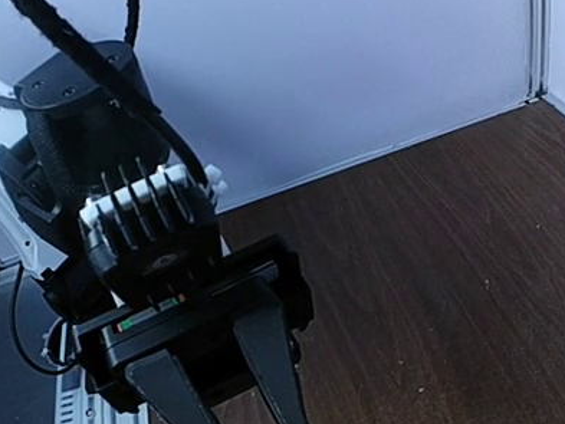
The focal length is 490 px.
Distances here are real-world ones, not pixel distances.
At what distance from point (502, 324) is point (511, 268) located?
7.8 cm

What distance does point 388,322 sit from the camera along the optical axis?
0.52 m

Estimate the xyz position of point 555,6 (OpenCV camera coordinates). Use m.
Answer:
(0.439, -0.325, 0.648)

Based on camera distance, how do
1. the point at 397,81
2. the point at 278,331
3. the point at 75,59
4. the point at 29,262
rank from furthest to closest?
the point at 397,81
the point at 29,262
the point at 278,331
the point at 75,59

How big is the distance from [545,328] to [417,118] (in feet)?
1.38

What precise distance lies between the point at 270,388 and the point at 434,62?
26.35 inches

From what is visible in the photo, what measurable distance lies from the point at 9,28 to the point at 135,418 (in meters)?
0.51

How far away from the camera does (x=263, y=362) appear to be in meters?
0.17

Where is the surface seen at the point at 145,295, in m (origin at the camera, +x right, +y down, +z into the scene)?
(-0.049, 0.030, 0.168)

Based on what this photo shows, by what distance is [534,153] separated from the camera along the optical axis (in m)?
0.65

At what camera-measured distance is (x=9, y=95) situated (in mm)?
316

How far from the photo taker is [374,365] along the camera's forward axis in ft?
1.61

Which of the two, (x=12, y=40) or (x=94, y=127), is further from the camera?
(x=12, y=40)

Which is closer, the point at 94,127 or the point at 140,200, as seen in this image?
the point at 140,200

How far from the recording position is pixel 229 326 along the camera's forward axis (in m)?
0.19

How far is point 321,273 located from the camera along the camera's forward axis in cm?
59.7

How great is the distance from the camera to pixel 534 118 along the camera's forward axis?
2.325ft

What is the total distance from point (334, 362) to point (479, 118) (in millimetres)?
502

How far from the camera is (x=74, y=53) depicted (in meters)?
0.11

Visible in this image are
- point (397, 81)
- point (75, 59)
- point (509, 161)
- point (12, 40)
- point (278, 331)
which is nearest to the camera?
point (75, 59)

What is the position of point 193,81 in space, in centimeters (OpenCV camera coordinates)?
(-12.2, -17.9, 64.5)

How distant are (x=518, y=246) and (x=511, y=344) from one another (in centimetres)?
13.7

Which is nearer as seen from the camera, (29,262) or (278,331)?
(278,331)
